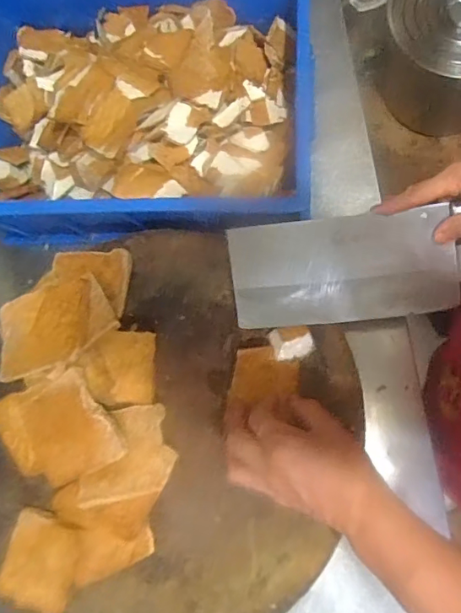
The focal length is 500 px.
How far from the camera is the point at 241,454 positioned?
0.485 metres

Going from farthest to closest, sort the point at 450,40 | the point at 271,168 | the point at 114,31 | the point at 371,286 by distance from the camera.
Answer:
the point at 450,40
the point at 114,31
the point at 271,168
the point at 371,286

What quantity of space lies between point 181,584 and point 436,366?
0.406 metres

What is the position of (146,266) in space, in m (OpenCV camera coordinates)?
(-0.090, -0.051, 0.585)

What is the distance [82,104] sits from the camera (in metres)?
0.511

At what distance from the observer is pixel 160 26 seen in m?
0.592

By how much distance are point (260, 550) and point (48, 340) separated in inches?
11.56

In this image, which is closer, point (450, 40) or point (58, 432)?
point (58, 432)

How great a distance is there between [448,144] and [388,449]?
112.5cm

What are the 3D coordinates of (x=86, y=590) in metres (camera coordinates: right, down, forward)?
(-0.127, 0.260, 0.546)

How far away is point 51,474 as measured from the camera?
544 mm

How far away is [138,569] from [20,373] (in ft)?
0.726

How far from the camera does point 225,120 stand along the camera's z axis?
53.4 centimetres

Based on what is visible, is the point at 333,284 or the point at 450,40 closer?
the point at 333,284

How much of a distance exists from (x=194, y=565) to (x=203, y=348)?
0.678ft

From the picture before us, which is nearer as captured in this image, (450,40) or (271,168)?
(271,168)

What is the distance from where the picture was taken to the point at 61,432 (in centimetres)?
53.7

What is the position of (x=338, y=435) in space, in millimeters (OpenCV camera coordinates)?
(104, 116, 471)

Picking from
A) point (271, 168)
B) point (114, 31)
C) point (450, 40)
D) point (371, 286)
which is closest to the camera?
point (371, 286)

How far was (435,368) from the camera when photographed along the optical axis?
0.688 meters

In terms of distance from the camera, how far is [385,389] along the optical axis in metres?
0.581

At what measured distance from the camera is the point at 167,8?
0.588m

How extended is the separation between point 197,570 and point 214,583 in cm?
1.9
